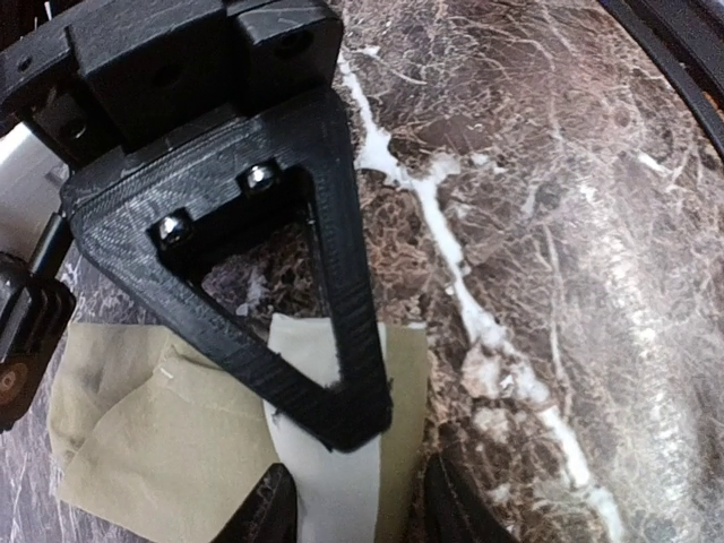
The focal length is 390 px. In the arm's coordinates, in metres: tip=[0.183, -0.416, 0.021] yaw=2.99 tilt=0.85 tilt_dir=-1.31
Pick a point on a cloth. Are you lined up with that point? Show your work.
Cloth: pixel (162, 444)
Going straight down, the gripper lands at: (361, 478)
Offset right in the picture: about -0.080 m
Offset up in the picture: about 0.002 m
Picture right, in the arm's axes = (cos(yaw), sin(yaw)) = (cos(2.99), sin(2.99)) = (-0.989, 0.151)
Picture up, in the arm's axes = (-sin(yaw), cos(yaw)) = (-0.151, -0.989)
Move = offset right * picture right + offset up * picture up = -0.080 * (-0.989, 0.151) + 0.002 * (-0.151, -0.989) = (0.079, -0.014) m
Target = tip + move = (0.183, -0.416) + (0.079, -0.014) = (0.262, -0.430) m
Distance to move = sqrt(0.079^2 + (-0.014)^2) = 0.080 m
Lined up (within 0.02 m)? 0.080 >= 0.02, so no
